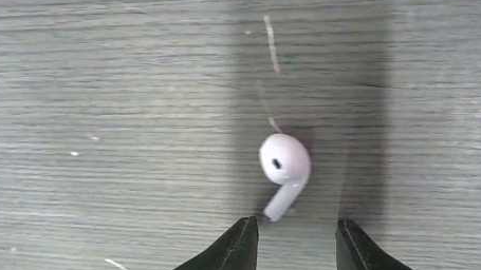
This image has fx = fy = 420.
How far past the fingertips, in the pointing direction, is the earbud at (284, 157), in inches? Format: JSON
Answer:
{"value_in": 0.3}
